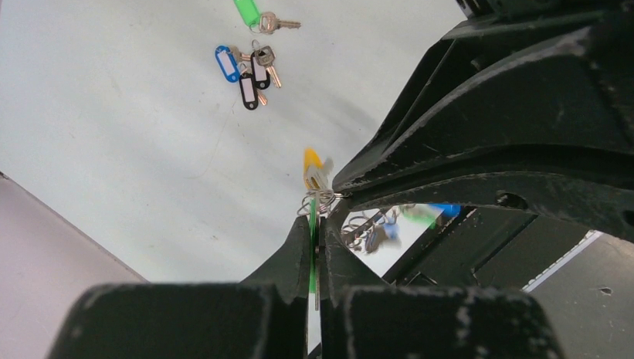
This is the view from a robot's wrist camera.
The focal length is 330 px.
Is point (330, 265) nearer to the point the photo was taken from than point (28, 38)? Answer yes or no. yes
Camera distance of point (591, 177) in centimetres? 6.9 centimetres
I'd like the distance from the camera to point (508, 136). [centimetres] 7.9 centimetres
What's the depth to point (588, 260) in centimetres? 39.8 centimetres
